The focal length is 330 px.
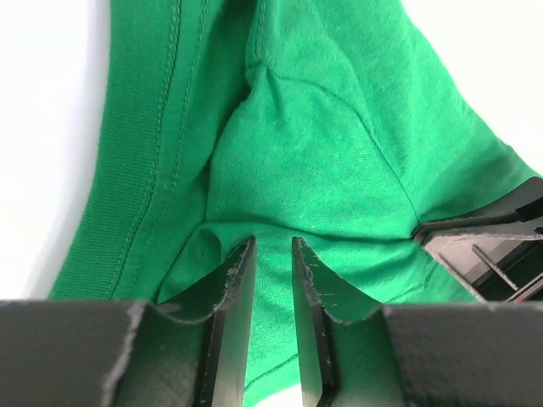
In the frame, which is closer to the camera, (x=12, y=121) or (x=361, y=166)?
(x=12, y=121)

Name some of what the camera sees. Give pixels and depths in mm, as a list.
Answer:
- stitched hem (140, 170): 104 mm
- green t-shirt (322, 153): 149 mm

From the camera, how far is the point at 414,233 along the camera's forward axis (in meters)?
0.234

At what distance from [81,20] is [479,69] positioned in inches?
8.62

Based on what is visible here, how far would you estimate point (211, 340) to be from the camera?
0.210ft

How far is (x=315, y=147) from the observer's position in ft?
0.476

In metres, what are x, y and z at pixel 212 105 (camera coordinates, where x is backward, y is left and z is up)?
(-0.109, 0.020, 0.033)

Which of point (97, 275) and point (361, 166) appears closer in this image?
point (97, 275)

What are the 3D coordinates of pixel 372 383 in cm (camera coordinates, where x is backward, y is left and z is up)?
(-4.6, -1.4, -2.5)

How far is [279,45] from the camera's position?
103 mm

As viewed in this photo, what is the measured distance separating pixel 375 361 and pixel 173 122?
0.088 metres

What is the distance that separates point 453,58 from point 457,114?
34mm

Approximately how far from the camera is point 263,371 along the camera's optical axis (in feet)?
0.607

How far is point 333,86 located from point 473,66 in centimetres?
13.0

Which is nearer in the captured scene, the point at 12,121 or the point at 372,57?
the point at 12,121

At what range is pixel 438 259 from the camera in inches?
9.39

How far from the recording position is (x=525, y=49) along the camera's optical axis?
23.4 cm

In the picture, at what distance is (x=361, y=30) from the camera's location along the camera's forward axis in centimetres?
12.7
